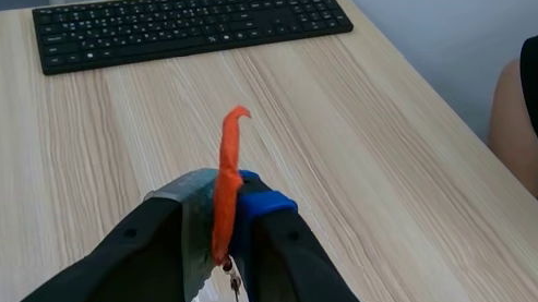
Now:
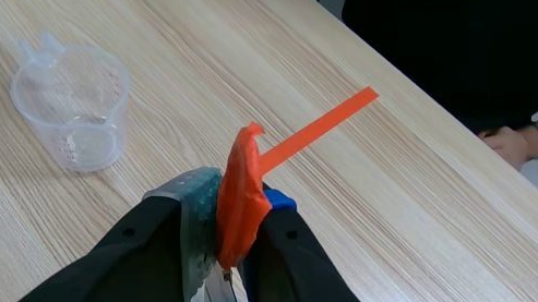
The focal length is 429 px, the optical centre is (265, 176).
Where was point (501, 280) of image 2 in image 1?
out of view
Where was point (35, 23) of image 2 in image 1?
hidden
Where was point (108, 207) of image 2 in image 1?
out of view
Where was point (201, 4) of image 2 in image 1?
[391, 195]
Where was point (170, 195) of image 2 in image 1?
on the gripper
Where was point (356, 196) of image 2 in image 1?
out of view
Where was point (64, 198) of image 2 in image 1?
out of view
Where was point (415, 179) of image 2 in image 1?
out of view
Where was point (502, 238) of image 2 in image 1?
out of view
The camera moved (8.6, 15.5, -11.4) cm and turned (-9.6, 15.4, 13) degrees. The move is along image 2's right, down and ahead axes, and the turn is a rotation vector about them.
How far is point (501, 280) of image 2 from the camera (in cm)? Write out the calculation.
Match in image 1: out of view, so can't triangulate
Depth by eye ~ 43.0 cm
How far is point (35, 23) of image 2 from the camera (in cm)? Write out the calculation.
Match in image 1: hidden, so can't triangulate
Depth by eye ~ 48.6 cm
